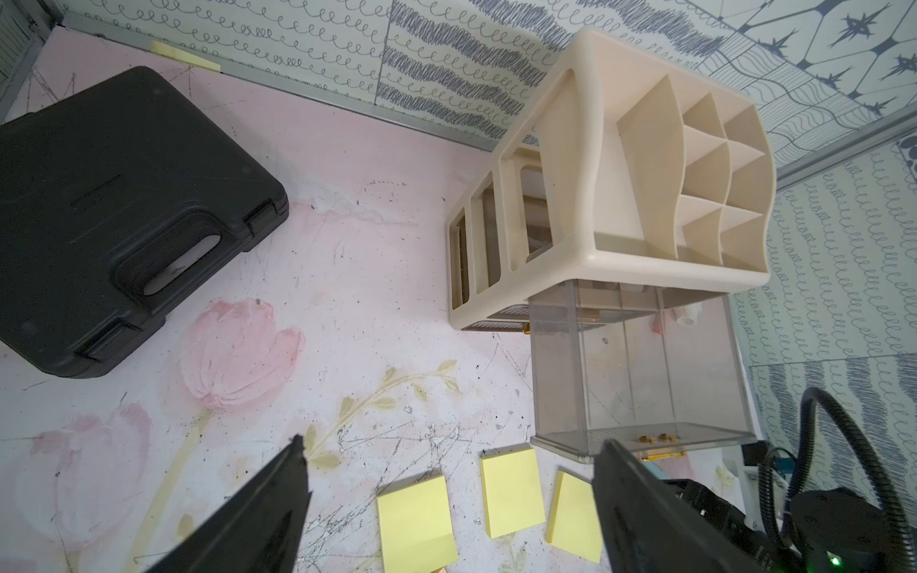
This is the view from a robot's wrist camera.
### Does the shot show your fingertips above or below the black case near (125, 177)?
below

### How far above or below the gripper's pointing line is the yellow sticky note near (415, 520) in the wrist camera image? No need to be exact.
down 282 millimetres

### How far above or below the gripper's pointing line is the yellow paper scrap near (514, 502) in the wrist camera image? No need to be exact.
down 312 millimetres

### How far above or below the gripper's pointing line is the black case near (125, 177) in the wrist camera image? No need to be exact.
up 33 millimetres

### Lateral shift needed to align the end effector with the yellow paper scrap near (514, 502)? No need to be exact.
right 75 millimetres

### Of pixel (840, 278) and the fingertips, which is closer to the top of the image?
pixel (840, 278)

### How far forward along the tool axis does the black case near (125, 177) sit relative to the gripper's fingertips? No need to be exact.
roughly 236 millimetres

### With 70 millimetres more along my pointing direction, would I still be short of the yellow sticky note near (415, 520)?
yep

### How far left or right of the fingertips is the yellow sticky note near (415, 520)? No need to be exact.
left 39 millimetres

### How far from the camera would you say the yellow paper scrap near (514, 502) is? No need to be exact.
roughly 387 millimetres

